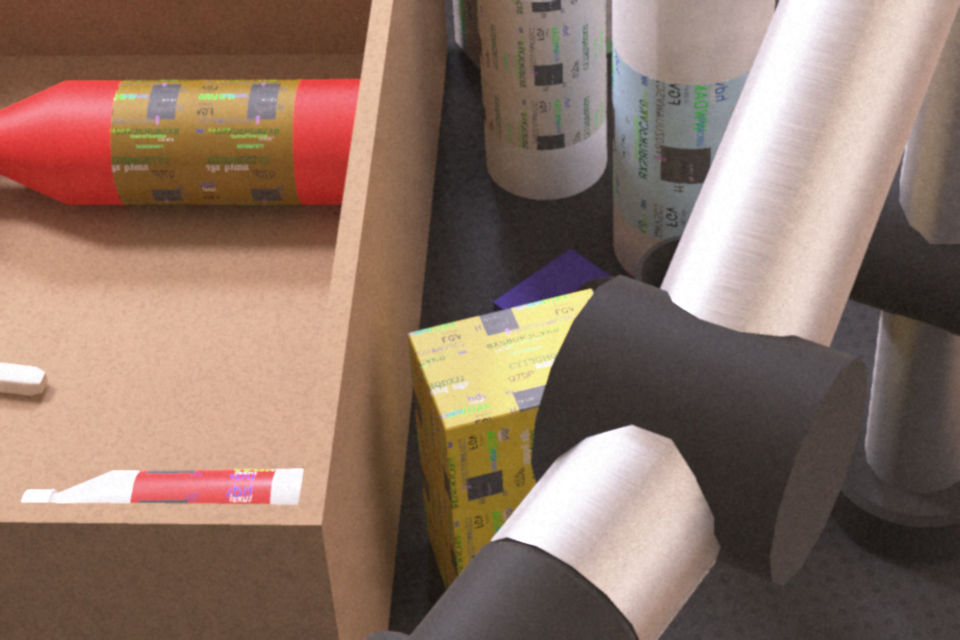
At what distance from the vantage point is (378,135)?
40.88 inches

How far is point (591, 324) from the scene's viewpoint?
2.027 ft

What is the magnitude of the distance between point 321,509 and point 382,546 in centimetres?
20.8

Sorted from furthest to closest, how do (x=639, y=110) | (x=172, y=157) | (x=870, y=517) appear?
1. (x=172, y=157)
2. (x=639, y=110)
3. (x=870, y=517)

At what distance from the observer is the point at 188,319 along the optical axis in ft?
4.10

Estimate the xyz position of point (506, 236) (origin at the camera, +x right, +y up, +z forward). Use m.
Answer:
(0.016, 0.051, 1.293)

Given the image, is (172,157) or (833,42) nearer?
(833,42)

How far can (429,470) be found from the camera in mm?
1056

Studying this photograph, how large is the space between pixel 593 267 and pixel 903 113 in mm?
577

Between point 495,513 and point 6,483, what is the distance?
30.3 cm

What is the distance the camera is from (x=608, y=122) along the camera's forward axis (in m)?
1.36

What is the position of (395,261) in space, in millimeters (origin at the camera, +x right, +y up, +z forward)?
(-44, 31, 1115)

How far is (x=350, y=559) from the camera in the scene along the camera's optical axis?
3.080 ft

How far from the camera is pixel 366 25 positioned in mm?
1407

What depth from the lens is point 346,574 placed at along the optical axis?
926 mm

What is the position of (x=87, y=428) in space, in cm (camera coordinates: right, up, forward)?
(-22.0, -6.1, 119.1)

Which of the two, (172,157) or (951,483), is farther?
(172,157)

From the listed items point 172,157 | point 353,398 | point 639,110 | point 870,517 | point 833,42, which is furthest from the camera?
point 172,157

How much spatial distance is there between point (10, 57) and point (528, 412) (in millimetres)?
614

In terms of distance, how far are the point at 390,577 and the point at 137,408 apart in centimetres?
19.9

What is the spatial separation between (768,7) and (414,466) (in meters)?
0.31

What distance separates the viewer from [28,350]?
1.24 m
